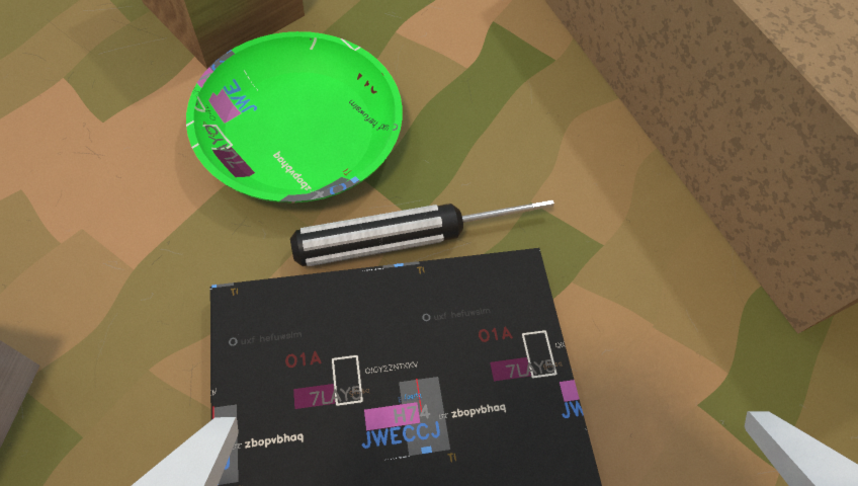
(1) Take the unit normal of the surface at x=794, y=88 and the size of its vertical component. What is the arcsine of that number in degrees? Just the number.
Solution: 0
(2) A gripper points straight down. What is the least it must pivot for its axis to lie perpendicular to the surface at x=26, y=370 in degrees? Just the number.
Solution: 90
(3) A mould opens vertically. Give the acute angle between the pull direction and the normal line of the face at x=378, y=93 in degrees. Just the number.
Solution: 48
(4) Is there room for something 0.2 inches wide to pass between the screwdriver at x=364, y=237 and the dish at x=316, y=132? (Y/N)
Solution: Y
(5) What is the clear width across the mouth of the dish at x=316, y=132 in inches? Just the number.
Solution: 3.6
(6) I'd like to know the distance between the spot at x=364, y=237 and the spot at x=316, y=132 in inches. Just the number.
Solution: 2.7
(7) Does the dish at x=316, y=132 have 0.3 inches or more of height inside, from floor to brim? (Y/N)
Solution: Y
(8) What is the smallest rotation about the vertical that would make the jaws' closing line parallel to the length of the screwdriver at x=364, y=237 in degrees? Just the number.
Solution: 13
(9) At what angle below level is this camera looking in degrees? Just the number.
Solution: 62
